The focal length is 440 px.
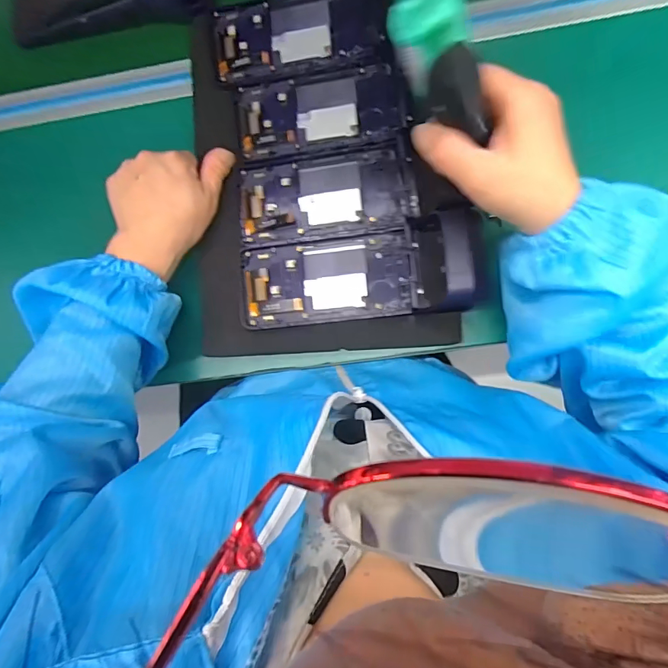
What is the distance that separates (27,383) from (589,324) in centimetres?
41.3

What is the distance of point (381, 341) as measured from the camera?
416 millimetres

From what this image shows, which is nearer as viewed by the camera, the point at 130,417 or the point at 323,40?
the point at 130,417

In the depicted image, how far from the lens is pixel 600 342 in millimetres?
302

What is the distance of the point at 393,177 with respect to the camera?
0.419 metres

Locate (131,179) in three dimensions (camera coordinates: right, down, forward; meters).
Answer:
(-0.177, -0.135, 0.395)

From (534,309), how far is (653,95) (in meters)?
0.728

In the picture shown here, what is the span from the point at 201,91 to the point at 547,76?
67.4 centimetres

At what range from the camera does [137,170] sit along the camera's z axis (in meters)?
0.395

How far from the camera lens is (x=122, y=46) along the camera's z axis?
774 mm

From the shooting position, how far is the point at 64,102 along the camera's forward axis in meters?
0.529

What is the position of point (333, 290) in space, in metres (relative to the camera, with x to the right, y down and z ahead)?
(0.000, -0.040, 0.416)

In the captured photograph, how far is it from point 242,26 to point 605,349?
0.440 meters

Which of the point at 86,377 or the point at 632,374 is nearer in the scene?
the point at 632,374

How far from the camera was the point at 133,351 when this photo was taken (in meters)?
0.382

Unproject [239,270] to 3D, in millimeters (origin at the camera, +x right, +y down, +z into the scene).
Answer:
(-89, -60, 422)

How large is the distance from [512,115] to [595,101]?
2.356ft

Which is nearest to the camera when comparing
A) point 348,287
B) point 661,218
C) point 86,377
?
point 661,218

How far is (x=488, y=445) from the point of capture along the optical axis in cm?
27.9

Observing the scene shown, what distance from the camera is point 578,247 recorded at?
0.938 ft

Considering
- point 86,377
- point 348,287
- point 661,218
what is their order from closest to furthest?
1. point 661,218
2. point 86,377
3. point 348,287

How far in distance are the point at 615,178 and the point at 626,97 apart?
138 mm

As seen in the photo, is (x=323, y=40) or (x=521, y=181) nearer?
(x=521, y=181)
